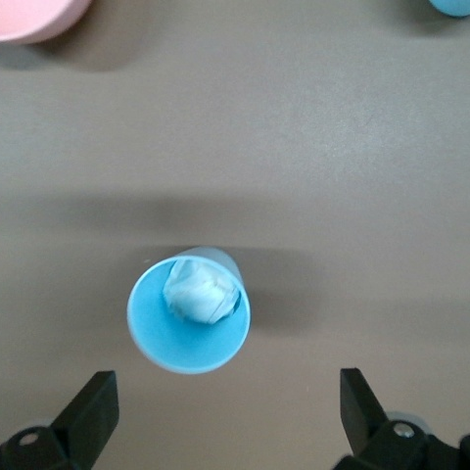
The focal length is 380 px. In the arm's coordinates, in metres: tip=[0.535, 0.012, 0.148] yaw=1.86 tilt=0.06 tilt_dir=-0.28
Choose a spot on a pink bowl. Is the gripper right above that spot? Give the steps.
Pink bowl: pixel (16, 22)
Spot straight below the gripper: (245, 281)
Gap right in the picture ≈ -0.160 m
Gap up in the picture ≈ 0.194 m
Picture right, in the arm's axes = (cos(yaw), sin(yaw)) = (cos(1.86), sin(1.86)) = (-0.285, 0.958)
Picture up, in the arm's axes = (-sin(yaw), cos(yaw)) = (-0.958, -0.285)
Move = gap right * picture right + gap up * picture up = -0.160 * (-0.285, 0.958) + 0.194 * (-0.958, -0.285) = (-0.140, -0.209) m
Goal = tip + move = (0.535, 0.012) + (-0.140, -0.209) = (0.395, -0.197) m
Length of the move = sqrt((-0.140)^2 + (-0.209)^2) = 0.252 m
Lined up (within 0.02 m)? 0.252 >= 0.02, so no
